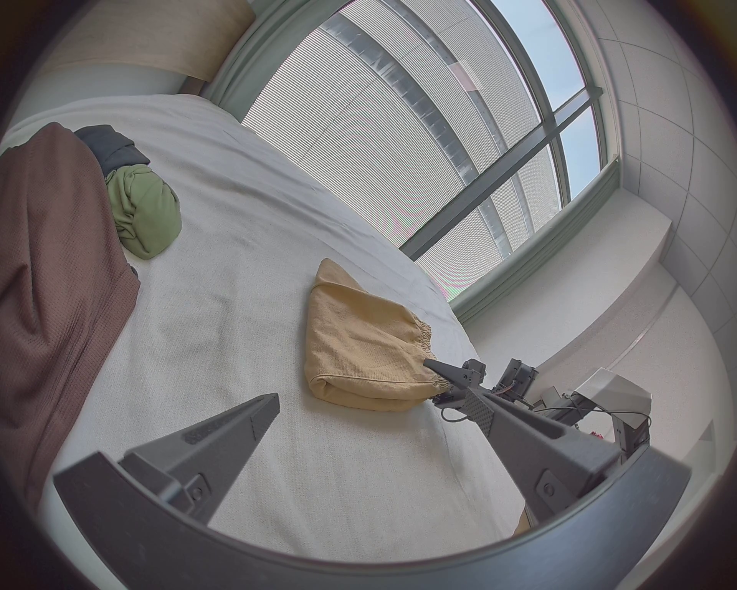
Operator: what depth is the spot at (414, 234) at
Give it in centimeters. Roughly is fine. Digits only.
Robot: 146
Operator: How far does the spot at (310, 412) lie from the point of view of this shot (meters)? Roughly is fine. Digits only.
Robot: 0.19
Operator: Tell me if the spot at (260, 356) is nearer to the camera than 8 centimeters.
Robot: No
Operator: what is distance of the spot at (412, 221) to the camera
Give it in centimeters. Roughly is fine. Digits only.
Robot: 138
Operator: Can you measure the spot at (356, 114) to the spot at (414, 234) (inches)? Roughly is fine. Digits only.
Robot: 35
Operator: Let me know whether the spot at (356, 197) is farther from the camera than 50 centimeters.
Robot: Yes
